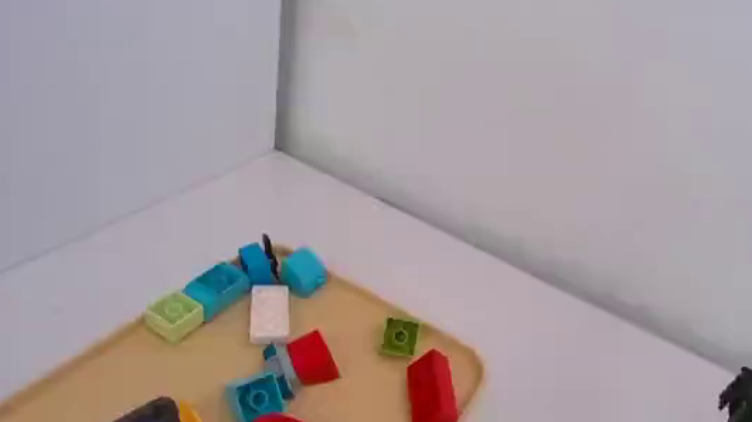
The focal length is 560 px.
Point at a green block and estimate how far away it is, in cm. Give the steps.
Pixel: (398, 334)
Endpoints: (397, 355), (403, 319)
Size in the image = √((403 - 397)² + (355 - 319)²) = 36 px
True size ≈ 3.2 cm
Distance = focal length · true size / size in the image = 560 · 3.2 / 36 = 49.8 cm
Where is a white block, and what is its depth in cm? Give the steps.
Pixel: (271, 315)
Endpoints: (249, 314), (289, 314)
Size in the image = 289 - 249 = 40 px
True size ≈ 3.4 cm
Distance = focal length · true size / size in the image = 560 · 3.4 / 40 = 47.6 cm
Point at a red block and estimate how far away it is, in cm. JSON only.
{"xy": [432, 395], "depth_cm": 43.6}
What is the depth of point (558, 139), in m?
0.600
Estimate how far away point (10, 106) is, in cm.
43.2
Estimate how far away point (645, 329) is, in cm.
64.5
